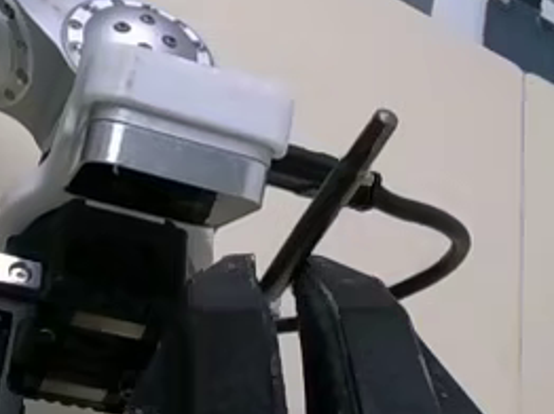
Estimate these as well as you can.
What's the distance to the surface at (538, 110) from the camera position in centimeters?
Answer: 73.0 centimeters.
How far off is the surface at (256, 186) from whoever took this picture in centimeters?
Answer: 17.9 centimeters.
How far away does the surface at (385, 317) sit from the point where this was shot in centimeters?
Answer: 8.0 centimeters.
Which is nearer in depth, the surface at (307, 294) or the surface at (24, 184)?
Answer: The surface at (307, 294).
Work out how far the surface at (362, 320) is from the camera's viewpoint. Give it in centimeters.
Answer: 7.9 centimeters.
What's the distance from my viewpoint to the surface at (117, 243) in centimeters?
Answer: 19.7 centimeters.
